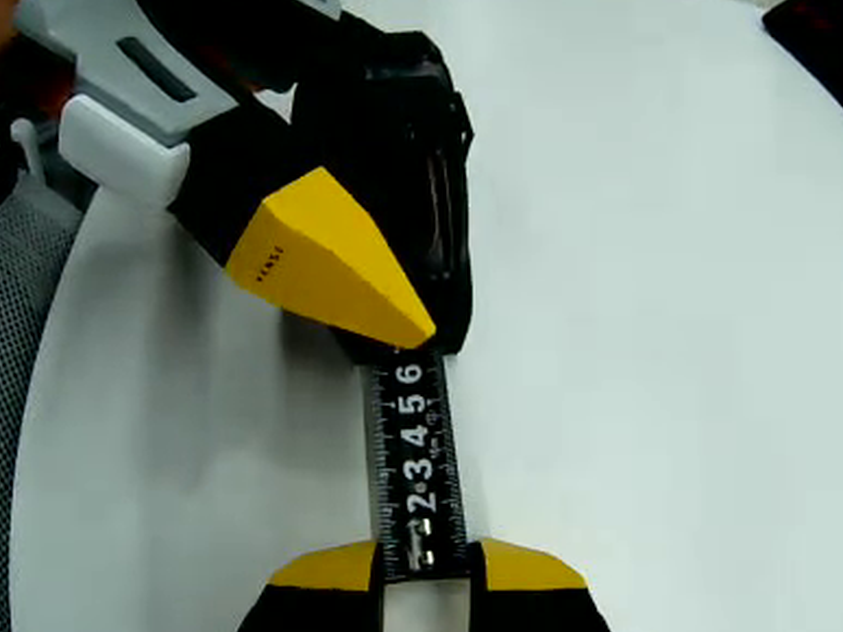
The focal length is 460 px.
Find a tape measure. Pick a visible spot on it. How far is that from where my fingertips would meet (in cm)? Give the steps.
Where the fingertips would meet: at (441, 523), depth ≈ 12.5 cm
Tape measure: at (419, 519), depth ≈ 10.7 cm
Forward = object depth - fingertip depth = 10.7 - 12.5 = -1.8 cm
Right of the fingertips ≈ -0.6 cm
Down from the fingertips ≈ -1.0 cm
Straight-line distance = √(forward² + right² + down²) = √((-1.8)² + (-0.6)² + (-1.0)²) = 2.1 cm
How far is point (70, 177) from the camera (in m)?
0.23
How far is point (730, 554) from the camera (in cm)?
11.8
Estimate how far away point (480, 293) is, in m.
0.18
